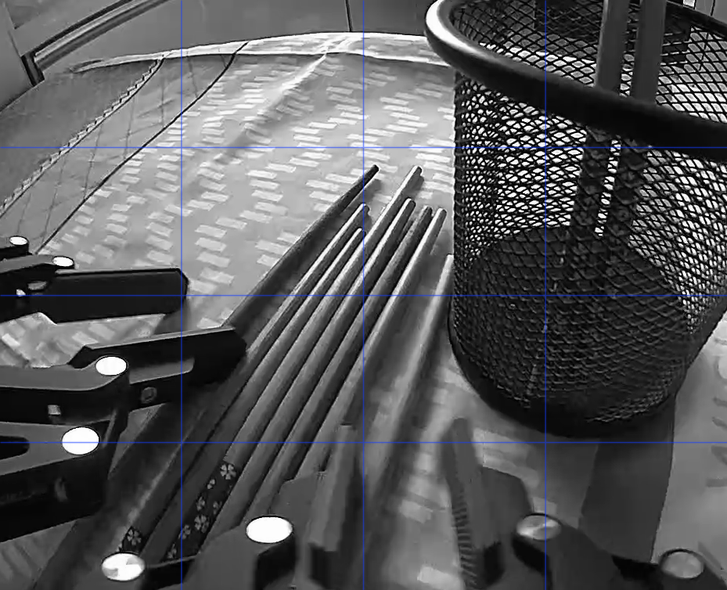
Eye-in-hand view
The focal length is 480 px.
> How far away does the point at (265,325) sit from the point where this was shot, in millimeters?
166 millimeters.
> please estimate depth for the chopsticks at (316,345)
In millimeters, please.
150 millimeters.
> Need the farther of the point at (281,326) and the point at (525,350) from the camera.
The point at (281,326).
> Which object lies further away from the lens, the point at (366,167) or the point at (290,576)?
The point at (366,167).
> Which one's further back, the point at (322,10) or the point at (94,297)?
The point at (322,10).
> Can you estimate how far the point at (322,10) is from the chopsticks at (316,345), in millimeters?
1042 millimeters.
